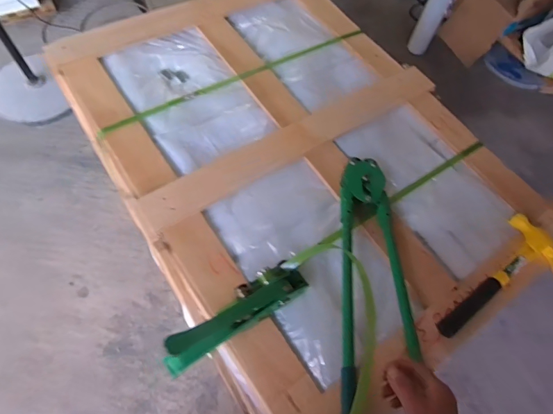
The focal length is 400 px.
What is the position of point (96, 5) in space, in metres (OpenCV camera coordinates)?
(-1.035, -1.169, 2.333)

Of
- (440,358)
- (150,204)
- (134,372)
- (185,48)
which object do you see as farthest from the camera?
(134,372)

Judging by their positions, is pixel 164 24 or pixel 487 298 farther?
pixel 164 24

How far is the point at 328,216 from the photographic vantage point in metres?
0.803

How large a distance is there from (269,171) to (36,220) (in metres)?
1.265

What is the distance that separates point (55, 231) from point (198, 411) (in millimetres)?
899

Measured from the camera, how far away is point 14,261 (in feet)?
5.231

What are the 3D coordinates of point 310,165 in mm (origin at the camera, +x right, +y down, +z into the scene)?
(76, -91, 859)

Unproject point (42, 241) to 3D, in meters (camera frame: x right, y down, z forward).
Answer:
(-0.926, 0.136, 1.632)

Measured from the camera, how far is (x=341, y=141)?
91.2 centimetres

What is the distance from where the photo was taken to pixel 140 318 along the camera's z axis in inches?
58.46

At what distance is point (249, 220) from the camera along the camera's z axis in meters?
0.793

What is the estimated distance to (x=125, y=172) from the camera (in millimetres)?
811

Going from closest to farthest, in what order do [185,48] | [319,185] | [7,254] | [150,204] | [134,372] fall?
1. [150,204]
2. [319,185]
3. [185,48]
4. [134,372]
5. [7,254]

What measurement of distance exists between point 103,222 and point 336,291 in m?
1.229

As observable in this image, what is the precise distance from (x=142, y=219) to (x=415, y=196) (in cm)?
55.5

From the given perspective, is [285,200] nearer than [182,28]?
Yes

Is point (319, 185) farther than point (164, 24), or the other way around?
point (164, 24)

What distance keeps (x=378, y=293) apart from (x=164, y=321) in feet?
3.327

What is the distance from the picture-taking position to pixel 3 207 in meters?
1.683

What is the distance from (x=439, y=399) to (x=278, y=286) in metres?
0.291

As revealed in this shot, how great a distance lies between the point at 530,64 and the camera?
2.046 metres

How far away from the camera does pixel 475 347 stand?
1643 mm
